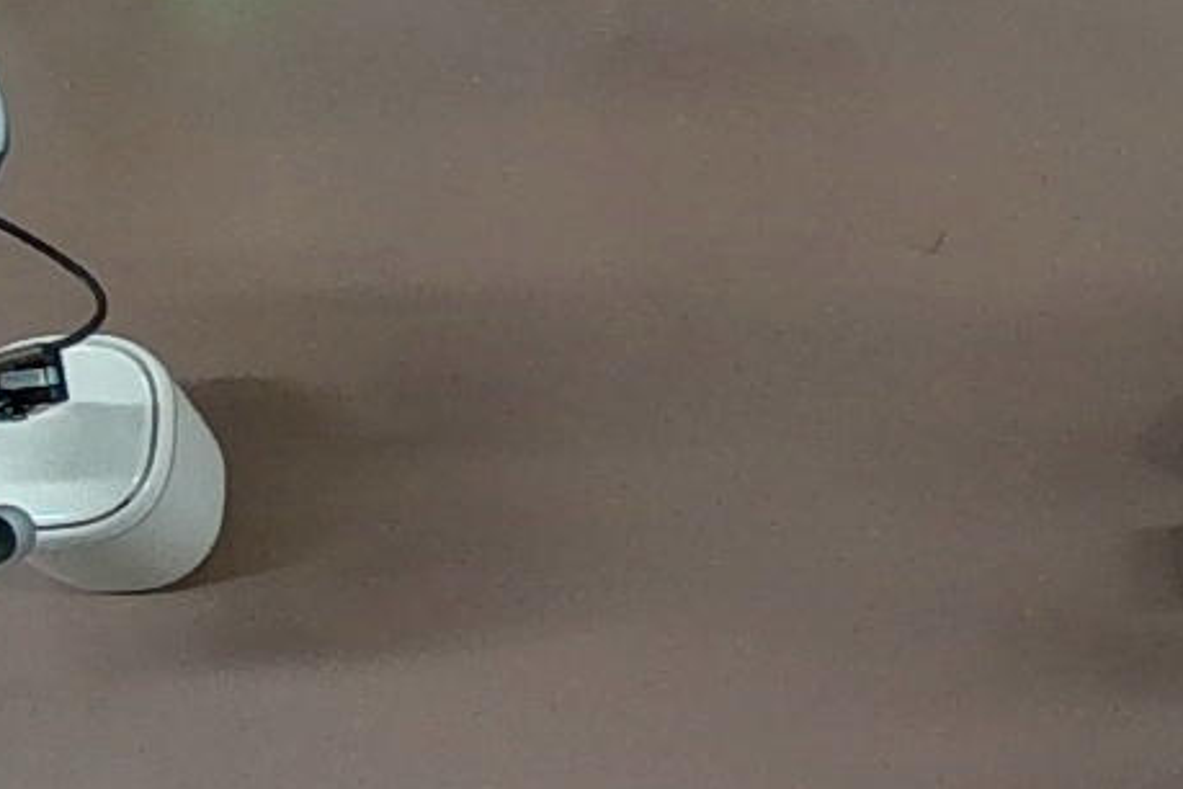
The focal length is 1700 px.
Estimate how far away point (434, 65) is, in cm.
125.5
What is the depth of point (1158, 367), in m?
1.158
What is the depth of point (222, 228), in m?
1.213
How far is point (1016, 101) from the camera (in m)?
1.232
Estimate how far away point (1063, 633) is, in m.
1.091
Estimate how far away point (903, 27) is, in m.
1.251
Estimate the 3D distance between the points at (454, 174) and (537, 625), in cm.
34.5
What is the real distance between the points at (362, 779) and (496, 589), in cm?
14.7
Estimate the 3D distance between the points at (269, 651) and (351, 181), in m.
0.346
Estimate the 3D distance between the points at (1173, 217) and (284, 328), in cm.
63.0
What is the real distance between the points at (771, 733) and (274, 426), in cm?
39.9
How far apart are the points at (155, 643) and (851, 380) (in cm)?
49.2
